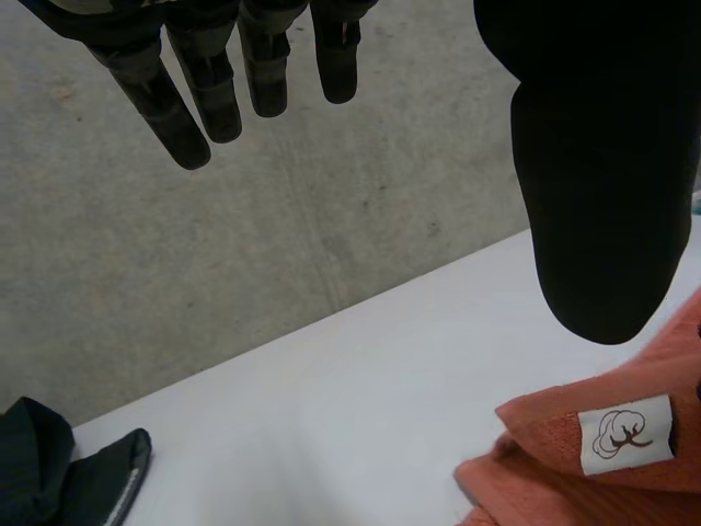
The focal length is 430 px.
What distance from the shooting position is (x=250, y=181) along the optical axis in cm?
62.8

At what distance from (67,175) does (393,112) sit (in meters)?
0.477

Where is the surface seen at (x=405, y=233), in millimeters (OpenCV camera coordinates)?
(93, -56, 739)

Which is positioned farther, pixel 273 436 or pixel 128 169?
pixel 128 169

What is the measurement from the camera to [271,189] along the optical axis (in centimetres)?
64.1

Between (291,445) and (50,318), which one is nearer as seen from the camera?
(291,445)

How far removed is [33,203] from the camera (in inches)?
20.96

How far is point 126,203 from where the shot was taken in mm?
571

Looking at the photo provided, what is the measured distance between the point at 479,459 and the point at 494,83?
67.4 centimetres

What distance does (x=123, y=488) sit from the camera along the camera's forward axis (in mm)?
388

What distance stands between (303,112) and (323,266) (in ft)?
0.781

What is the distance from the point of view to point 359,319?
648 mm

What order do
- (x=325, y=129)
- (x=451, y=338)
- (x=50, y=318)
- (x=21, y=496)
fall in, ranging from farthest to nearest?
(x=325, y=129)
(x=50, y=318)
(x=451, y=338)
(x=21, y=496)

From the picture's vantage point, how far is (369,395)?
44.2cm

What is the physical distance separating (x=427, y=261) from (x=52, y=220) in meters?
0.564

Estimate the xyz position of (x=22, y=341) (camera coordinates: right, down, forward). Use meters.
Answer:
(-0.424, 0.096, 0.548)

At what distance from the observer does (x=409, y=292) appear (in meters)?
0.693
